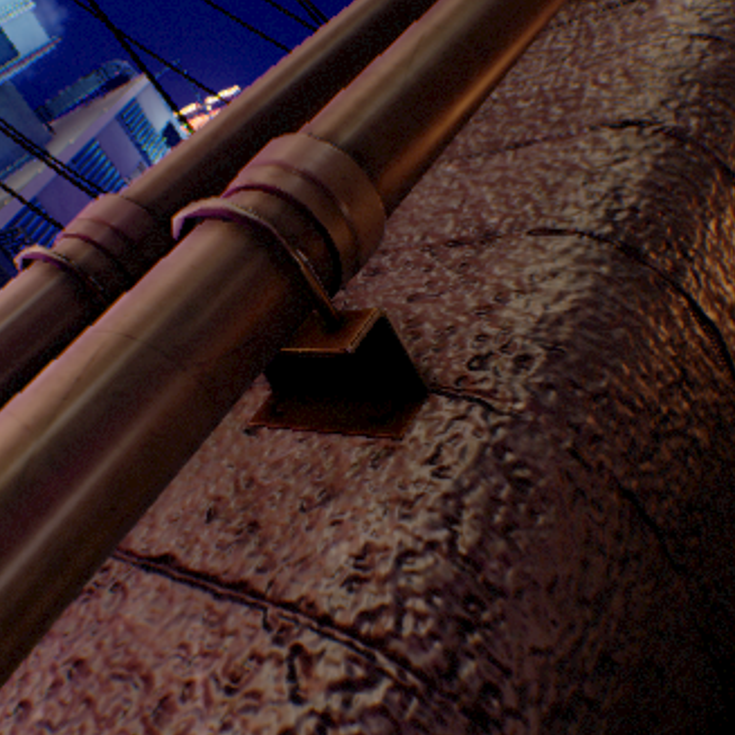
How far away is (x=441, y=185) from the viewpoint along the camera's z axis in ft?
5.52

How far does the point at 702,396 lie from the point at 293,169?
77cm

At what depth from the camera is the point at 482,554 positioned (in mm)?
903

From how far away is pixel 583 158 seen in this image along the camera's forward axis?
1.46 metres

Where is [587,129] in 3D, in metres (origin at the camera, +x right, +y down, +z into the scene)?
(0.46, -0.51, 1.55)

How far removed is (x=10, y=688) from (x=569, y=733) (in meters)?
0.75

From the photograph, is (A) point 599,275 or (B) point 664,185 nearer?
(A) point 599,275

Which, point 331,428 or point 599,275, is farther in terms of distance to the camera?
point 599,275

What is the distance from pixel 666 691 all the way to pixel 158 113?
73.4 ft

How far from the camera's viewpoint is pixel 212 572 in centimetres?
99

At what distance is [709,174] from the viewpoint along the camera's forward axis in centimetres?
145

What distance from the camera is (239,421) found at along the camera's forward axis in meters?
1.28

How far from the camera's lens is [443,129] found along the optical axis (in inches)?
49.1

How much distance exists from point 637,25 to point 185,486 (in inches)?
64.4

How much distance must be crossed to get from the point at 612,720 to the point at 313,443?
1.77 ft

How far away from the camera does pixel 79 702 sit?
3.00 ft

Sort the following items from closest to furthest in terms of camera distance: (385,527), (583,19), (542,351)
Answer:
(385,527) < (542,351) < (583,19)

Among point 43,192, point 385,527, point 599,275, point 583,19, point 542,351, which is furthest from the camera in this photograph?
point 43,192

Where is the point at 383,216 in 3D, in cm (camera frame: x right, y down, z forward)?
(2, -23, 109)

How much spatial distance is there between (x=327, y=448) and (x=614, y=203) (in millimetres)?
696

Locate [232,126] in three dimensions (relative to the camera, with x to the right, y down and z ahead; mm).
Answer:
(-310, -546, 1598)

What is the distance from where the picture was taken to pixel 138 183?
57.9 inches

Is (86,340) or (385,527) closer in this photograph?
(86,340)
